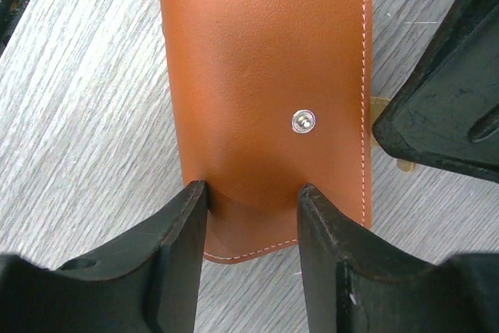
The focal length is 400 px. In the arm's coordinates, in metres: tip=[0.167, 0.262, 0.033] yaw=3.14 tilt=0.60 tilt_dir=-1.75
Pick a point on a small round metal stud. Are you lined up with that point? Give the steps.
Small round metal stud: at (304, 119)
Spot straight below the gripper: (249, 191)
Error right in the image ~ 0.019 m
Error up in the image ~ 0.028 m
Image right, in the arm's axes = (cos(yaw), sin(yaw)) = (cos(3.14), sin(3.14)) = (-1.000, 0.002)
Image up, in the arm's axes = (-sin(yaw), cos(yaw)) = (-0.002, -1.000)
Move = error right * image right + error up * image up = 0.019 * (-1.000, 0.002) + 0.028 * (-0.002, -1.000) = (-0.019, -0.028) m
Target = tip + move = (0.167, 0.262) + (-0.019, -0.028) = (0.148, 0.234) m
Length of the move = sqrt((-0.019)**2 + (-0.028)**2) = 0.034 m
Lined up (within 0.02 m)? 0.034 >= 0.02, so no
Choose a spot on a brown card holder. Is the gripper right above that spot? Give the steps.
Brown card holder: at (269, 19)
Spot straight below the gripper: (249, 191)
Error right in the image ~ 0.006 m
Error up in the image ~ 0.061 m
Image right, in the arm's axes = (cos(yaw), sin(yaw)) = (cos(3.14), sin(3.14)) = (-1.000, 0.002)
Image up, in the arm's axes = (-sin(yaw), cos(yaw)) = (-0.002, -1.000)
Move = error right * image right + error up * image up = 0.006 * (-1.000, 0.002) + 0.061 * (-0.002, -1.000) = (-0.006, -0.061) m
Target = tip + move = (0.167, 0.262) + (-0.006, -0.061) = (0.161, 0.201) m
Length of the move = sqrt((-0.006)**2 + (-0.061)**2) = 0.061 m
Lined up (within 0.02 m)? 0.061 >= 0.02, so no
